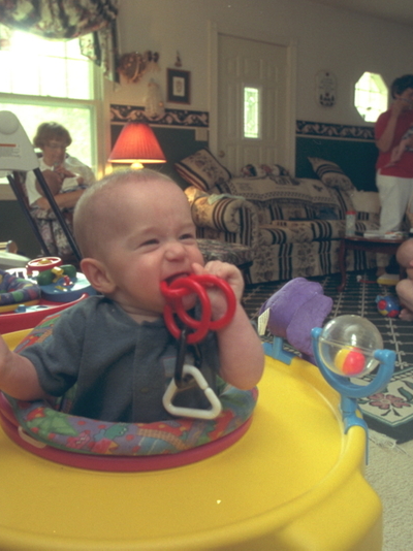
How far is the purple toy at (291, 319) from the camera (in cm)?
90.3
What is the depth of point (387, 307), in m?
3.24
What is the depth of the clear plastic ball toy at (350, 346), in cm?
76.4
